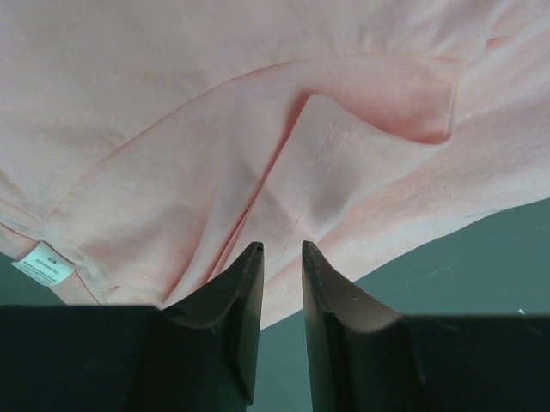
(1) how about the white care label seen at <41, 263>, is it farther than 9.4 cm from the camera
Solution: yes
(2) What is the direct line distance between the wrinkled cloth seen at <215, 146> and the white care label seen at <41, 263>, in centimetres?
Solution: Roughly 13.5 cm in a straight line.
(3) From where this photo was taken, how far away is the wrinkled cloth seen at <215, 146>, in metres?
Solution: Looks like 0.156 m.
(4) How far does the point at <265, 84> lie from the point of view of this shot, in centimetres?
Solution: I'd say 14.1 cm.
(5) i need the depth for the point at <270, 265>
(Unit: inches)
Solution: Maybe 7.2 in.
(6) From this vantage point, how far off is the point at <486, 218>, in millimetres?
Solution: The point at <486, 218> sits about 179 mm away.
